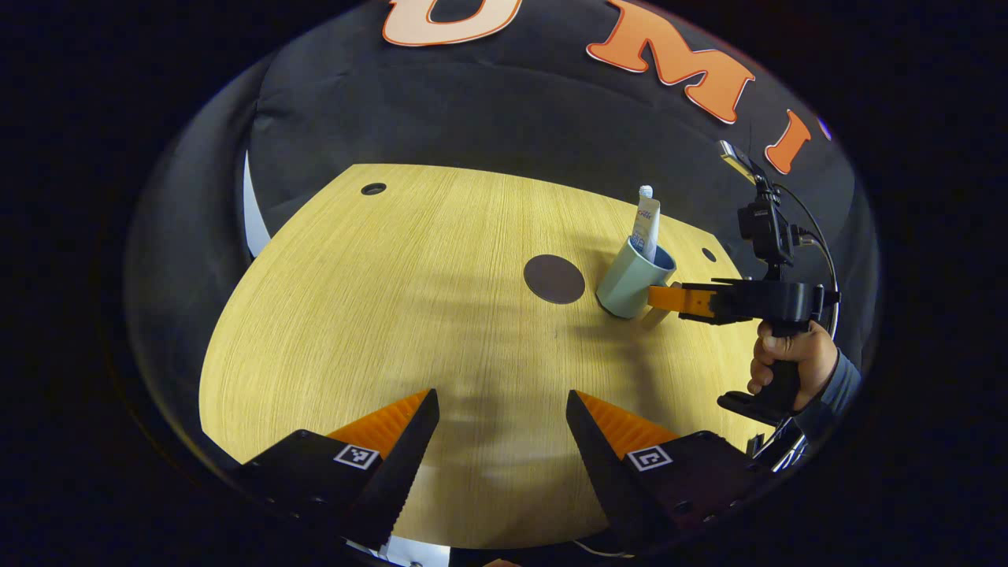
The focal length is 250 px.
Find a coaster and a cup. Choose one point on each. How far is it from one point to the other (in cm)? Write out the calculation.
Coaster: at (555, 279), depth ~ 32.7 cm
Cup: at (630, 279), depth ~ 26.1 cm
Offset in the image plane ~ 7.6 cm
Depth offset = 32.7 - 26.1 = 6.6 cm
Total distance = sqrt(offset in the image plane**2 + depth offset**2) = sqrt(7.6**2 + 6.6**2) = 10.1 cm
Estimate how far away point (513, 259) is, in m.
0.34
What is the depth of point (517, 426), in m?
0.20
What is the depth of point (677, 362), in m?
0.27
